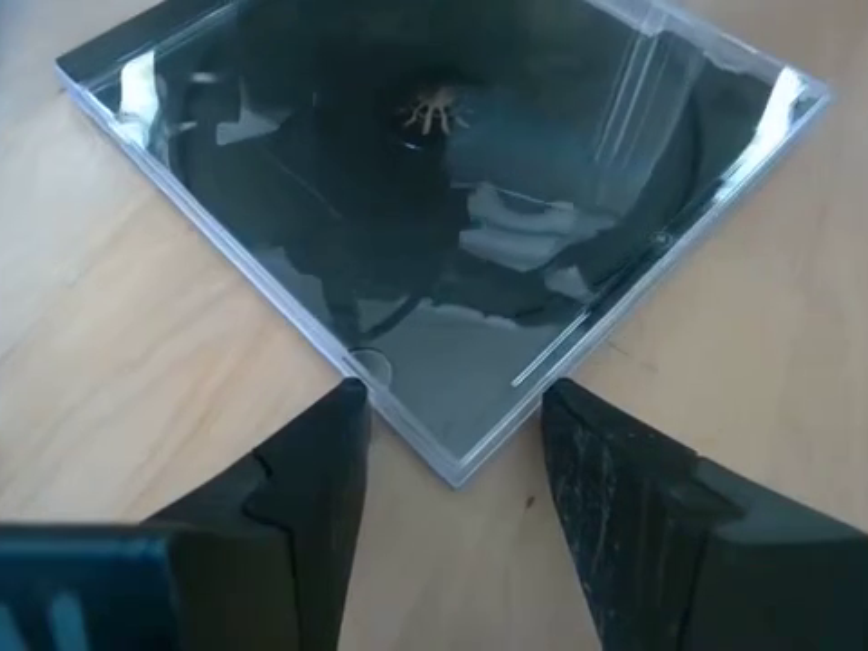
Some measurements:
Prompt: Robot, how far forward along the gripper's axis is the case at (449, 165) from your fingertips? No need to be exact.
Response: Looks like 5 cm.

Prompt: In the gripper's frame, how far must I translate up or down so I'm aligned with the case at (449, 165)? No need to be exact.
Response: Move 4 cm up.

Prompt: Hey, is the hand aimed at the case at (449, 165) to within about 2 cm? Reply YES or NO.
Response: NO

